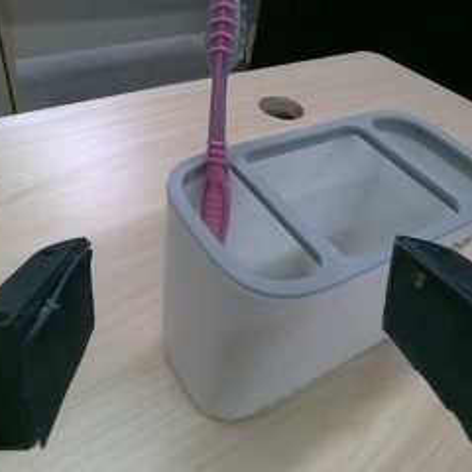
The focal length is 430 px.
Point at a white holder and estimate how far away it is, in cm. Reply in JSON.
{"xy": [362, 179], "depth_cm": 24.0}
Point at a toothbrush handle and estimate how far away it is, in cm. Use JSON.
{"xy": [217, 181], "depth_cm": 17.3}
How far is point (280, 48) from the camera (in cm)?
145.6
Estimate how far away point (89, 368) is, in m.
0.226
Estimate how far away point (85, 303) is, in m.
0.093
